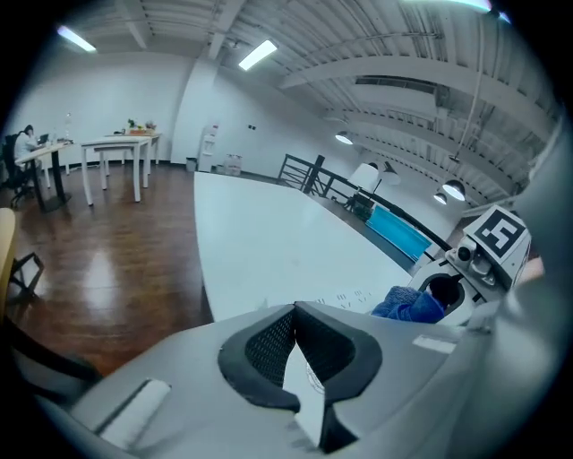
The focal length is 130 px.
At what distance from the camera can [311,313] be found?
8.3 cm

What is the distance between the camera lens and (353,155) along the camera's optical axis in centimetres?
454.5

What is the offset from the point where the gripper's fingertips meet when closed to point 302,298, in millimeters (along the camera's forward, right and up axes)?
(80, 11, -48)

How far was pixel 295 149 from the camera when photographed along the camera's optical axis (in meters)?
3.762

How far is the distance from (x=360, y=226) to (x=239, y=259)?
68.3 centimetres

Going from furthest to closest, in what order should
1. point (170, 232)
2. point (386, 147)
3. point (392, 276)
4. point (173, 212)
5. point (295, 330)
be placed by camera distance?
point (386, 147) → point (173, 212) → point (170, 232) → point (392, 276) → point (295, 330)

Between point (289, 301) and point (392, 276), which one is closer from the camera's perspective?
point (289, 301)

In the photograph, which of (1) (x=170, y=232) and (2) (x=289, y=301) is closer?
(2) (x=289, y=301)

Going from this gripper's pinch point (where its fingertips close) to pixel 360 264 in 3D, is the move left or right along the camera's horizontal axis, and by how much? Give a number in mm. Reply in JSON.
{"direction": "right", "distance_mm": 188}

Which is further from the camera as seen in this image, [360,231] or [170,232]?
[170,232]

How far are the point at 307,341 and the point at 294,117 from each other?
15.059ft

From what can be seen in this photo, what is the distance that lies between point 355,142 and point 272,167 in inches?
114.99

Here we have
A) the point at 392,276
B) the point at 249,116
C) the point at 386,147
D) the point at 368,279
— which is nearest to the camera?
the point at 368,279

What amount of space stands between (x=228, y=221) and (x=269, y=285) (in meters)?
0.170

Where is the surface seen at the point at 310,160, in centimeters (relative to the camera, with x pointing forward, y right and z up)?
(417.7, 69.2, 239.4)

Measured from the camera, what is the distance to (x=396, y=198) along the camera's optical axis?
351.1 centimetres

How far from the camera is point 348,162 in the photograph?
4773 mm

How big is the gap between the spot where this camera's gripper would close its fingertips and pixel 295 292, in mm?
95

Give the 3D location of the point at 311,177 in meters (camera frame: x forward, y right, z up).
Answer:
(3.229, 0.542, 1.345)

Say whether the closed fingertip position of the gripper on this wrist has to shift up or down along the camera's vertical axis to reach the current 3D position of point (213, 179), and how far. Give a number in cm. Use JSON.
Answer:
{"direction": "up", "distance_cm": 24.9}

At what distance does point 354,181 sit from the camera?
88.2cm

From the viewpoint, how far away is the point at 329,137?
13.103 ft

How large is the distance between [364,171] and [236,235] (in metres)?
0.977

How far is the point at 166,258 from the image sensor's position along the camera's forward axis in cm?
82.0

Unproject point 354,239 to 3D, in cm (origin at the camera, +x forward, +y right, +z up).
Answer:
(47.5, 24.1, -3.1)

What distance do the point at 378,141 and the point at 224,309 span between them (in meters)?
5.189

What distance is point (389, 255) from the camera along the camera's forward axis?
51.4 cm
